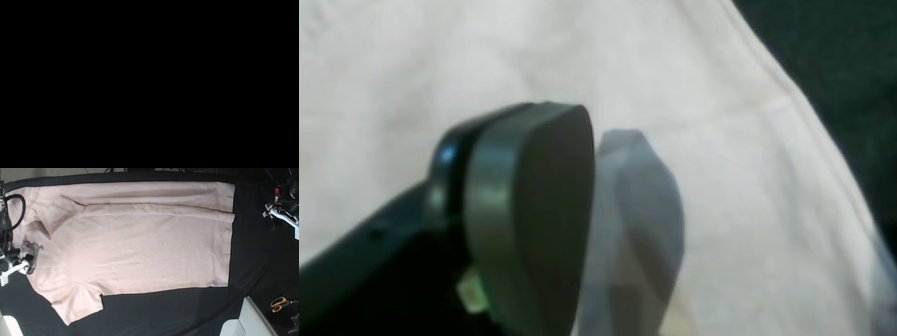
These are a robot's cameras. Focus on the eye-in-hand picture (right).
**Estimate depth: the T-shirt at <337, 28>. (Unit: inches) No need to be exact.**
7in.

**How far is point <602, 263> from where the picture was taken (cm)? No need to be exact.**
13cm.

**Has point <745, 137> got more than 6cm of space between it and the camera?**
Yes.

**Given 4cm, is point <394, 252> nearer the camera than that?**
No.

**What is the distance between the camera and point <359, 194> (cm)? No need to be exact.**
18cm.

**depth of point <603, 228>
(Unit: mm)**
135mm.

